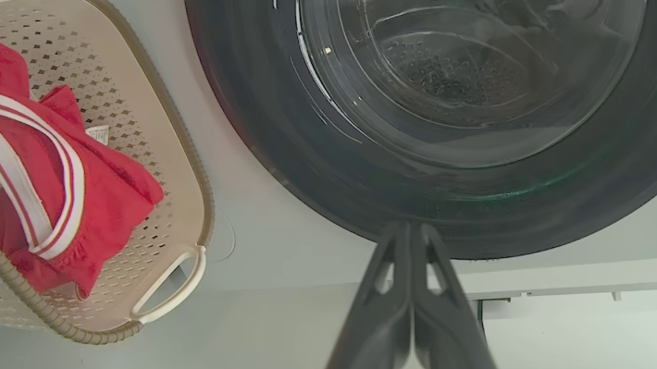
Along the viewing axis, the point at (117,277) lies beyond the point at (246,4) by 93 mm.
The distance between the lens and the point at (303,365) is 1190 mm.
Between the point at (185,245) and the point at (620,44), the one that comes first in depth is the point at (620,44).
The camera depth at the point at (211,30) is 422 mm.
